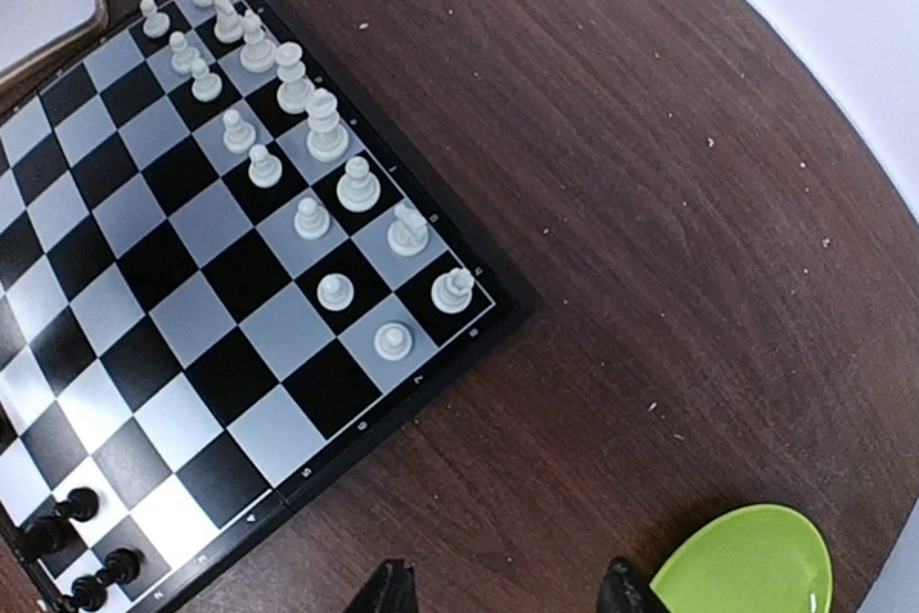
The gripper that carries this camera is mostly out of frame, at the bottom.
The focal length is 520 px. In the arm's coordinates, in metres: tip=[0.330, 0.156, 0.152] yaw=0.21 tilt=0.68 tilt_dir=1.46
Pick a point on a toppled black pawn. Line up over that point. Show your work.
Toppled black pawn: pixel (120, 569)
Where the gripper would land: (431, 494)
Offset right in the picture ≈ -0.144 m
Offset up in the picture ≈ -0.040 m
Picture right, in the arm's axes = (cos(yaw), sin(yaw)) = (cos(0.21), sin(0.21)) = (0.978, 0.208)
Picture up, in the arm's axes = (-sin(yaw), cos(yaw)) = (-0.208, 0.978)
Move = offset right * picture right + offset up * picture up = -0.144 * (0.978, 0.208) + (-0.040) * (-0.208, 0.978) = (-0.133, -0.069) m
New position = tip + move = (0.330, 0.156) + (-0.133, -0.069) = (0.197, 0.087) m
Distance to move = sqrt((-0.133)^2 + (-0.069)^2) = 0.150 m
Lined up to begin with (within 0.02 m)? 0.150 >= 0.02, so no
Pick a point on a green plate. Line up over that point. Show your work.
Green plate: pixel (746, 584)
Where the gripper would land: (431, 494)
Offset right in the picture ≈ 0.178 m
Offset up in the picture ≈ -0.073 m
Picture right, in the arm's axes = (cos(yaw), sin(yaw)) = (cos(0.21), sin(0.21)) = (0.978, 0.208)
Picture up, in the arm's axes = (-sin(yaw), cos(yaw)) = (-0.208, 0.978)
Move = offset right * picture right + offset up * picture up = 0.178 * (0.978, 0.208) + (-0.073) * (-0.208, 0.978) = (0.189, -0.034) m
New position = tip + move = (0.330, 0.156) + (0.189, -0.034) = (0.519, 0.122) m
Distance to move = sqrt(0.189^2 + (-0.034)^2) = 0.192 m
Lined up to begin with (within 0.02 m)? 0.192 >= 0.02, so no
